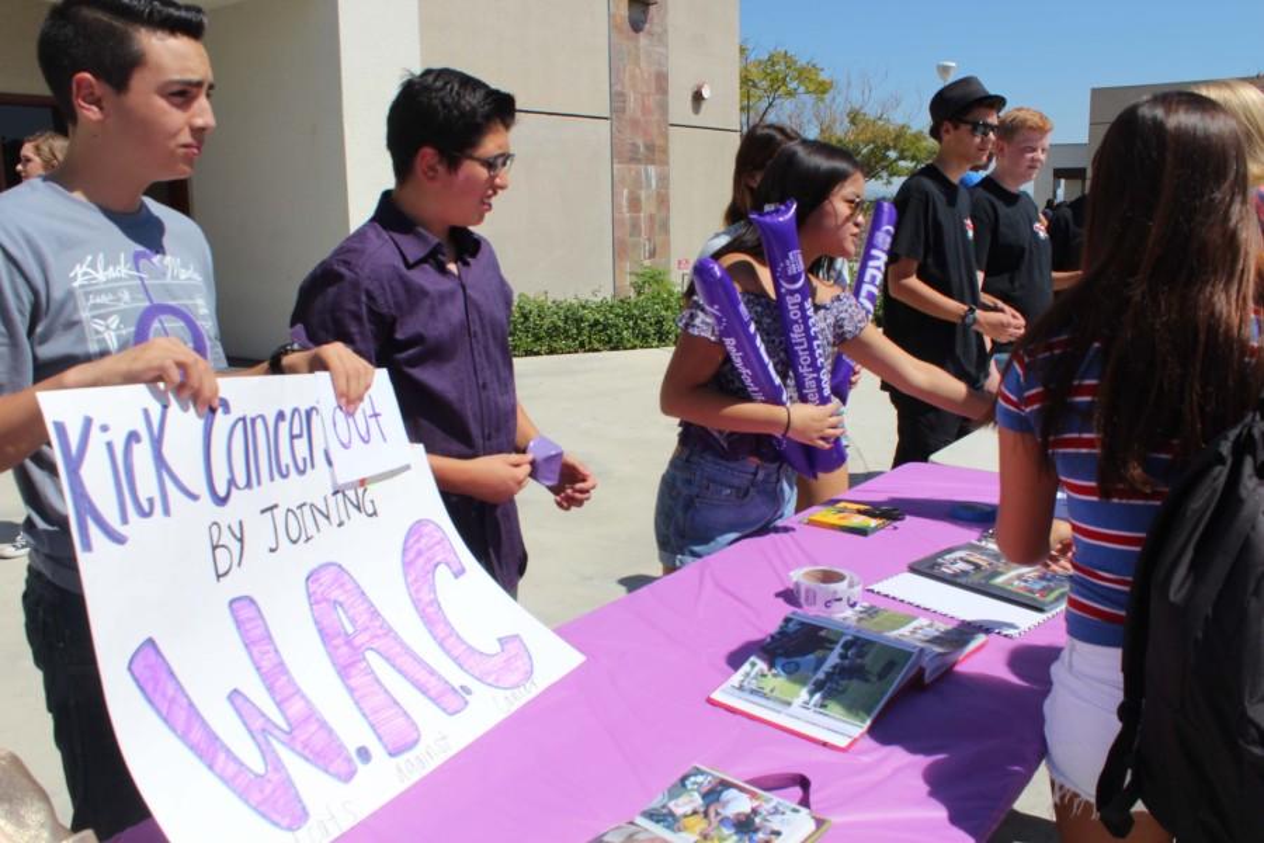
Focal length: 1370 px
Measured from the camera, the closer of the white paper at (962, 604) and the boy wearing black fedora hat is the white paper.
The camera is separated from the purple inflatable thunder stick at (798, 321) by 8.9 feet.
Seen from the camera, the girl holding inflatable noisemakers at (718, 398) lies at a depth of 9.0 feet.
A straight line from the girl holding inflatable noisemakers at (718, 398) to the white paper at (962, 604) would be 2.1 feet long.
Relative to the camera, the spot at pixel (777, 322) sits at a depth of 9.1 feet.
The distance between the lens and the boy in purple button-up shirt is 7.8 feet.
